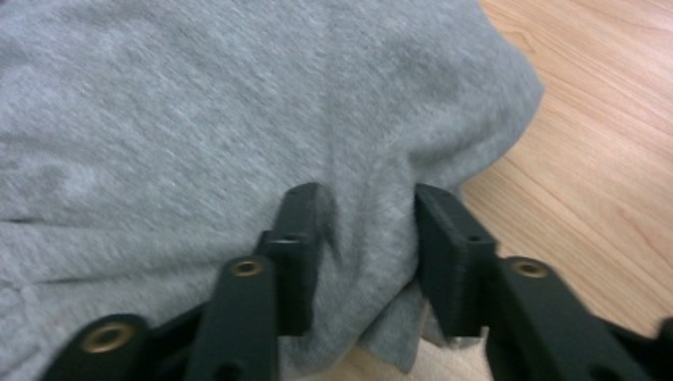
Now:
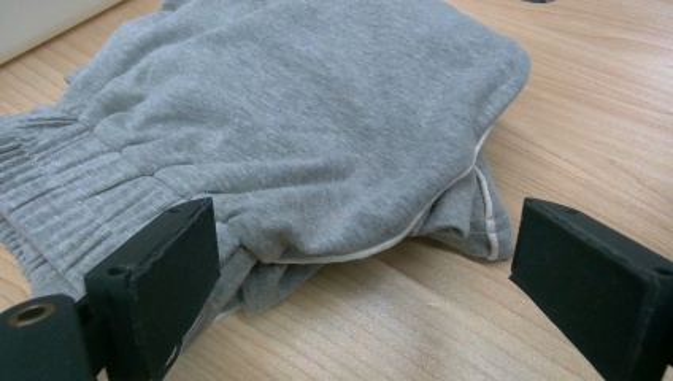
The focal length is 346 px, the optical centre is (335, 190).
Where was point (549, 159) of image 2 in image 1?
[547, 202]
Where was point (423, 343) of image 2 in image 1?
out of view
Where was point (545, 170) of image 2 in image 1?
[538, 218]
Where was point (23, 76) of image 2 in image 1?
out of view
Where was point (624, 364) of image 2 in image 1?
on the gripper
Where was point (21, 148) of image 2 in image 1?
out of view
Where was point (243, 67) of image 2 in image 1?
[132, 66]
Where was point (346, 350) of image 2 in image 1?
out of view
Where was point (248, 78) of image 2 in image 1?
[138, 87]
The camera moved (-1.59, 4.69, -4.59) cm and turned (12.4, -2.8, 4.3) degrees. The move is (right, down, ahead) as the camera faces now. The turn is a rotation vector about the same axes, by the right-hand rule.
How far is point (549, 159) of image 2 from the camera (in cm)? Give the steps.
Same point in image 1: (547, 202)
Lens distortion: small
With the camera's turn undone = (547, 202) rotated by (-12.4, 2.8, -4.3) degrees = (580, 262)
Disparity in y = 262 - 159 = 103 px
Pixels from centre = 262 - 190 = 72 px
Depth = (focal length × move down - pixels from centre × move ahead) / disparity = (346 × 4.69 - 72 × (-4.59)) / 103 = (1622.74 - (-330.48)) / 103 = 1953.22 / 103 = 19.0 cm
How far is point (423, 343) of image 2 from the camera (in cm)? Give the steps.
Same point in image 1: out of view, so can't triangulate
Depth by eye ≈ 13.9 cm
